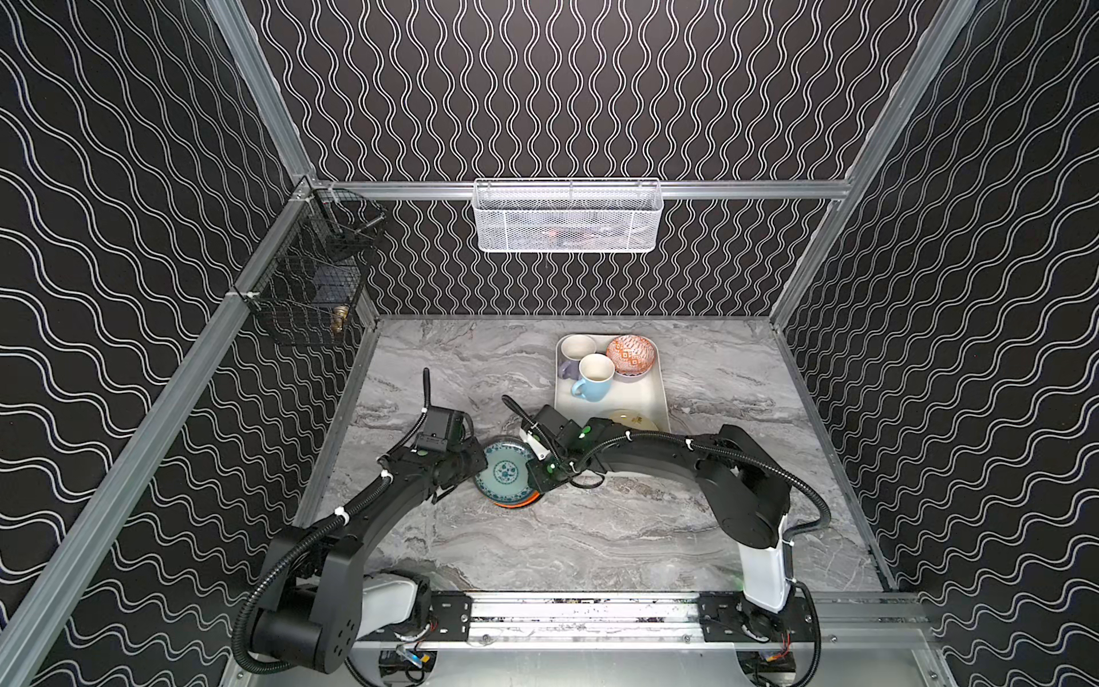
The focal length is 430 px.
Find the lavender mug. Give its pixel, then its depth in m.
(569, 370), 1.057 m
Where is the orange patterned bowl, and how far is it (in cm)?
(630, 354), 108.6 cm
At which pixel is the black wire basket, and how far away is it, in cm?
(304, 290), 94.8 cm
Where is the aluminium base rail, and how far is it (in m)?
(531, 622), 0.765 m
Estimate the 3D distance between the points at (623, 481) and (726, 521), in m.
0.42
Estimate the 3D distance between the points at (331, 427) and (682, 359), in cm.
91.5
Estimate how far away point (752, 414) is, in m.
1.03
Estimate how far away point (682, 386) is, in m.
1.08
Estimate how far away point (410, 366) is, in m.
1.13
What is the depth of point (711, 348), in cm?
116.6
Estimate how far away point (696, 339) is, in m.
1.18
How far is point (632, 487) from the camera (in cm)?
91.7
